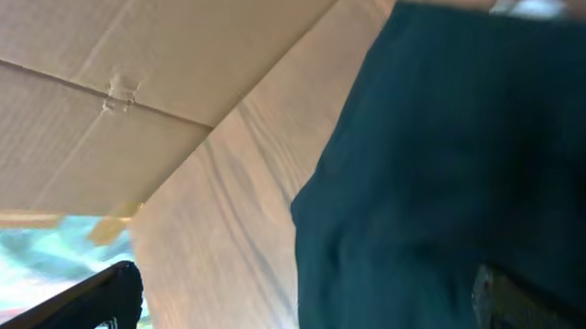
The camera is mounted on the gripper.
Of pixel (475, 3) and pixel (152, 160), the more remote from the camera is pixel (152, 160).
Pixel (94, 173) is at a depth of 43.8 centimeters.
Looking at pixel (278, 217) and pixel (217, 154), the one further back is pixel (217, 154).
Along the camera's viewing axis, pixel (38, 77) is 31.0 centimeters out.
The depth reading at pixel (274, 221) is 37.5 centimeters.
